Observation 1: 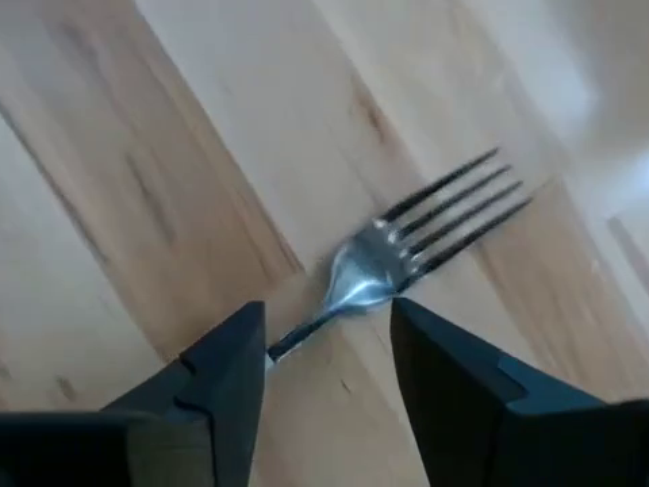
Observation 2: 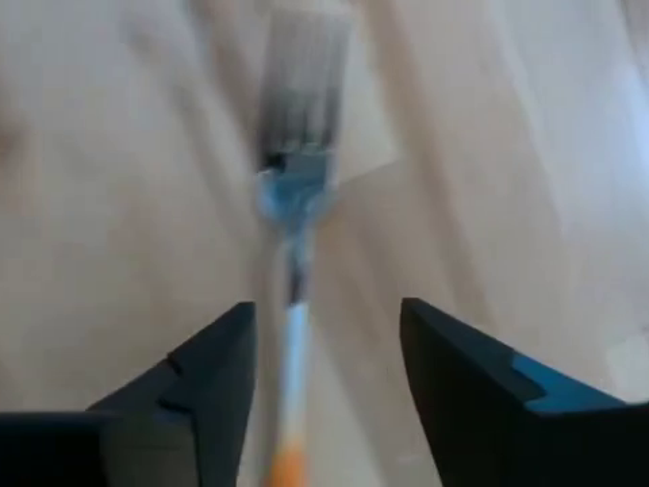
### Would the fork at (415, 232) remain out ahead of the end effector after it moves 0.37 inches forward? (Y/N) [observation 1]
Y.

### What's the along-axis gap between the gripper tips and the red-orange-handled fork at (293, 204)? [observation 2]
1.4 inches.

